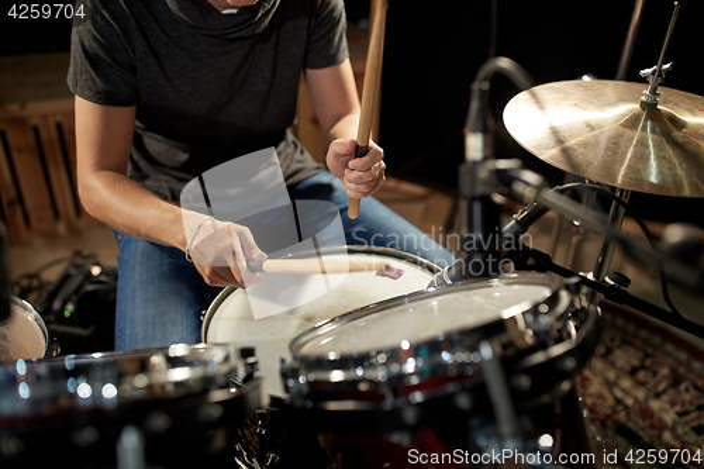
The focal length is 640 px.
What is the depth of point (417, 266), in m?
1.003
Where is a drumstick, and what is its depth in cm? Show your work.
Location: (316, 266)
Opposite edges: (247, 265), (390, 268)
Size in pixels = √((390 - 247)² + (268 - 265)²) = 143 px
True size ≈ 21.9 cm
Distance from the camera = focal length × true size / size in pixels = 640 × 21.9 / 143 = 98.0 cm
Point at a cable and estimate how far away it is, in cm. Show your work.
Location: (642, 227)
Opposite edges: (589, 183), (682, 316)
Size in pixels = √((682 - 589)² + (316 - 183)²) = 162 px
True size ≈ 23.9 cm
Distance from the camera = focal length × true size / size in pixels = 640 × 23.9 / 162 = 94.4 cm
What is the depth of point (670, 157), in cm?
89.4
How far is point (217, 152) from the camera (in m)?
1.161
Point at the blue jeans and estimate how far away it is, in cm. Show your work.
Location: (186, 295)
Opposite edges: (118, 306), (403, 219)
Size in pixels = √((403 - 118)² + (306 - 219)²) = 298 px
True size ≈ 48.3 cm
Distance from the camera = focal length × true size / size in pixels = 640 × 48.3 / 298 = 103.7 cm
